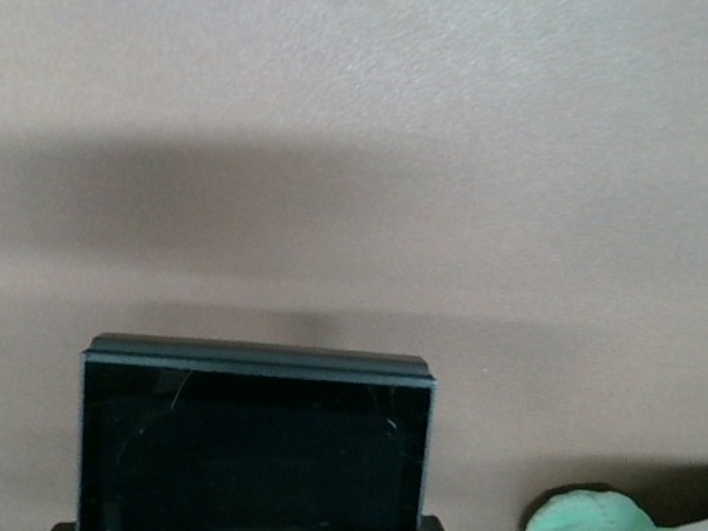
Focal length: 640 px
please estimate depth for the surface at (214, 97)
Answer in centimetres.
16.8 cm

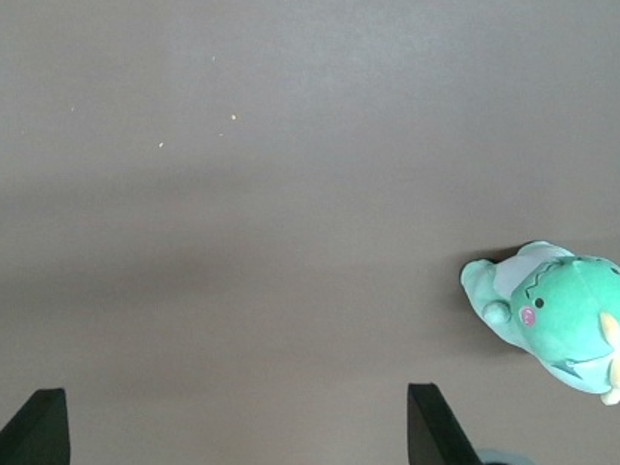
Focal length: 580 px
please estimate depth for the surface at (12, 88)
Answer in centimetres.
56.2 cm

